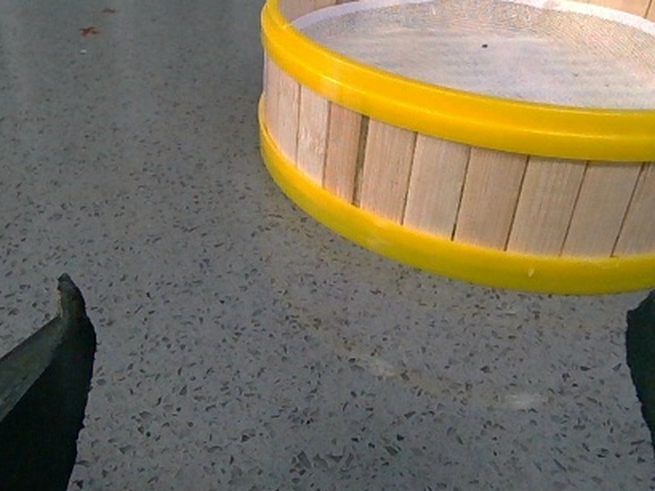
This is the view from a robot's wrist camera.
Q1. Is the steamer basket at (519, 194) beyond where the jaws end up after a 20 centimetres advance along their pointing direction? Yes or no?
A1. no

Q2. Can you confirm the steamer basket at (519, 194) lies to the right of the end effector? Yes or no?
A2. yes

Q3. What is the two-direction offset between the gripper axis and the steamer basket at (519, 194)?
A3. 6.1 centimetres to the right; 3.1 centimetres down

